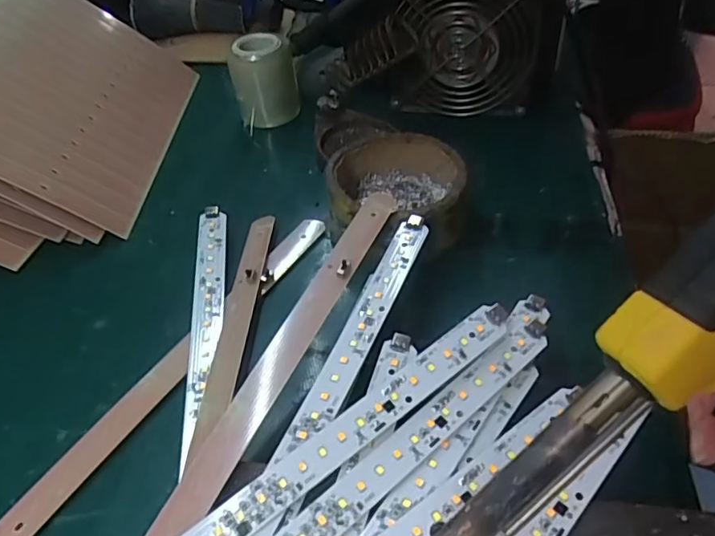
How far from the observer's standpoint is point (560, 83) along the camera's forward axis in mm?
471

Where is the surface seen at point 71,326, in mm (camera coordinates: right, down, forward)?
(-166, 34, 334)

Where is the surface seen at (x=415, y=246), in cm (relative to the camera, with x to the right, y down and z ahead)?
(3.2, -1.2, 30.6)

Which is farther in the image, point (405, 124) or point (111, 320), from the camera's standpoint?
point (405, 124)

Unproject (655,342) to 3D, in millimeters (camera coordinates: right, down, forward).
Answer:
(90, 22, 166)

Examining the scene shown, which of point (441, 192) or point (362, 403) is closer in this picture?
point (362, 403)

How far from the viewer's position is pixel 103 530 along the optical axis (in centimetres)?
25.3

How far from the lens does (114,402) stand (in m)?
0.295

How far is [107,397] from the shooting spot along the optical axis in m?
0.298

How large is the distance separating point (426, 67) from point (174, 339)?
265 millimetres

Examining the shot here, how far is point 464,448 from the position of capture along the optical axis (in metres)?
0.246

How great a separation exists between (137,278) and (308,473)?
0.614 ft

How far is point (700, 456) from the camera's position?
208mm

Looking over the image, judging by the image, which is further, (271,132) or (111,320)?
(271,132)

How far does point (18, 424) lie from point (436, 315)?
0.779 feet

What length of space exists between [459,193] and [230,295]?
149 millimetres

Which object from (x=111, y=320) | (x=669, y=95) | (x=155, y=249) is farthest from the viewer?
(x=669, y=95)

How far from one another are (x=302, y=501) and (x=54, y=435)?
13.8cm

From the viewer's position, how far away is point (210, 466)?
24.5 centimetres

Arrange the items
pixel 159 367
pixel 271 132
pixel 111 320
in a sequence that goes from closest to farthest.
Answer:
1. pixel 159 367
2. pixel 111 320
3. pixel 271 132

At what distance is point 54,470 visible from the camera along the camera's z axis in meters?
0.270

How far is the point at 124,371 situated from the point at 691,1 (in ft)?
3.158

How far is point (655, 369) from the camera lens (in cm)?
16.3
